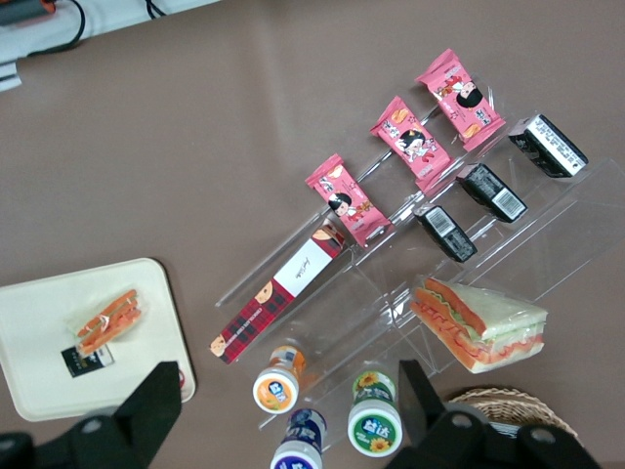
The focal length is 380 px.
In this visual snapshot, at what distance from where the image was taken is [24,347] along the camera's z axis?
0.708m

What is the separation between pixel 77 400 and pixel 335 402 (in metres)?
0.495

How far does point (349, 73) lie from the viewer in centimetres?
55.3

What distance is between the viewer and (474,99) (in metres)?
0.473

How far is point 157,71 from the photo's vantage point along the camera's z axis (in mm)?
596

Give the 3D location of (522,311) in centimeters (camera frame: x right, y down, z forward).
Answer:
(21.2, 7.8, 38.4)

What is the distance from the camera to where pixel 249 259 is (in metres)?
0.619

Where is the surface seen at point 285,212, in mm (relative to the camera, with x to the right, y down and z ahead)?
(-49, -36, 598)

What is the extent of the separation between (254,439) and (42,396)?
424 mm

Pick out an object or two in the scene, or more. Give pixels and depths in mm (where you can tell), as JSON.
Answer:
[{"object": "cream tray", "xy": [40, 382], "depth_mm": 715}, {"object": "clear-wrapped triangular sandwich", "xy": [108, 320]}]

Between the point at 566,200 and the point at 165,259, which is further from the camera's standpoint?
the point at 165,259

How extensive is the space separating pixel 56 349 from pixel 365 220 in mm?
630

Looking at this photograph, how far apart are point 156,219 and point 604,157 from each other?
27.01 inches

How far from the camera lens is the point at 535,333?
40.0cm

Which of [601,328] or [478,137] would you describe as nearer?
[478,137]

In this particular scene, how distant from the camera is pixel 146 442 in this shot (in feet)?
0.363

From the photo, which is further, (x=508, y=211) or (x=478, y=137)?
(x=478, y=137)

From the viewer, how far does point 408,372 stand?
0.125m
